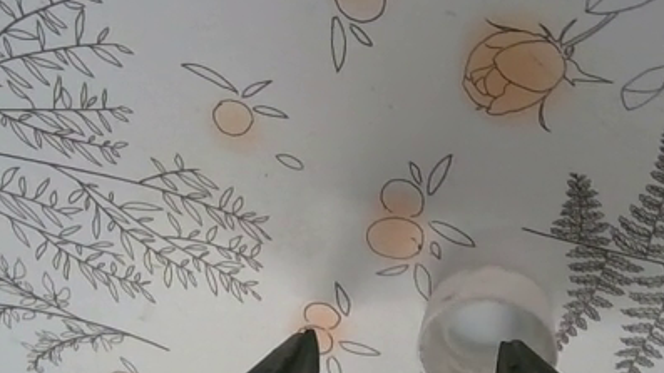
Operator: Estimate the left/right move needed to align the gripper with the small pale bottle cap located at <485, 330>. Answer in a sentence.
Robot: Taken left-right from the claw, the small pale bottle cap located at <485, 330> is located 1.9 centimeters right.
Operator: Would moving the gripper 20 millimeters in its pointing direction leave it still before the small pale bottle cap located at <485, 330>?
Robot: no
